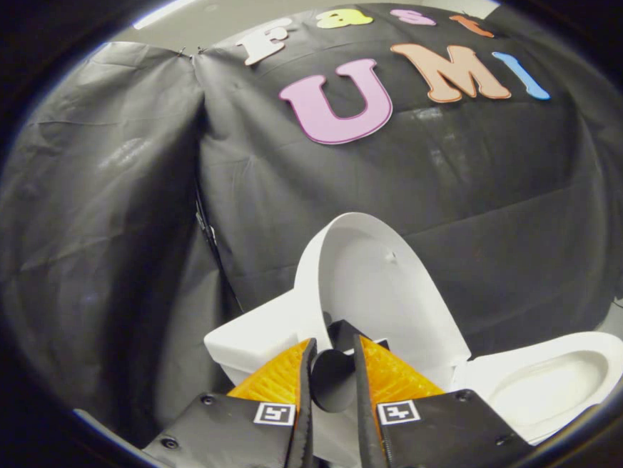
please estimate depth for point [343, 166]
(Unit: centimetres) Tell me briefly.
Along the camera's viewing axis, point [343, 166] is 59.1 cm out.

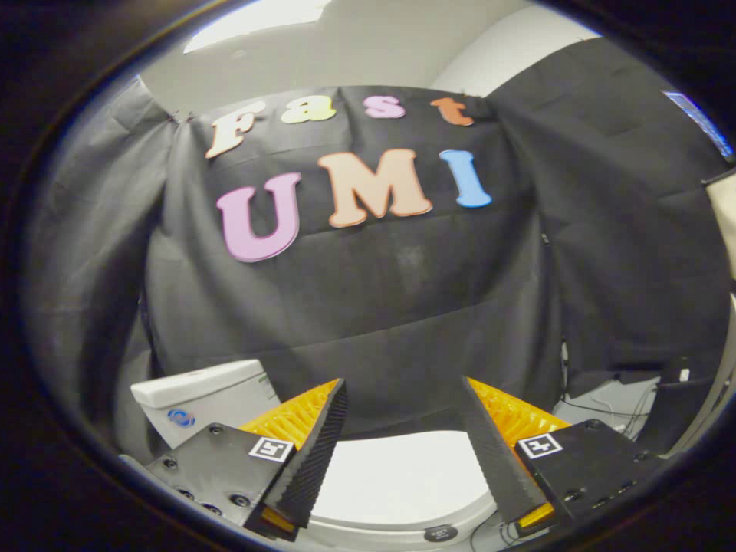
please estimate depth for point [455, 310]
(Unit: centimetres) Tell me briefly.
Along the camera's viewing axis, point [455, 310] is 76.6 cm out.

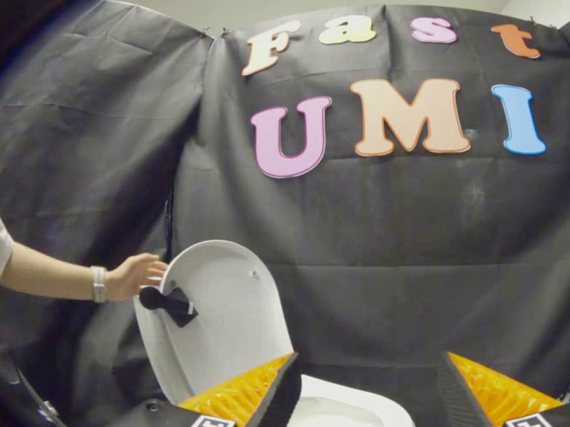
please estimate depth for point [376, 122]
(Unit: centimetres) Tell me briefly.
Along the camera's viewing axis, point [376, 122] is 76.4 cm out.

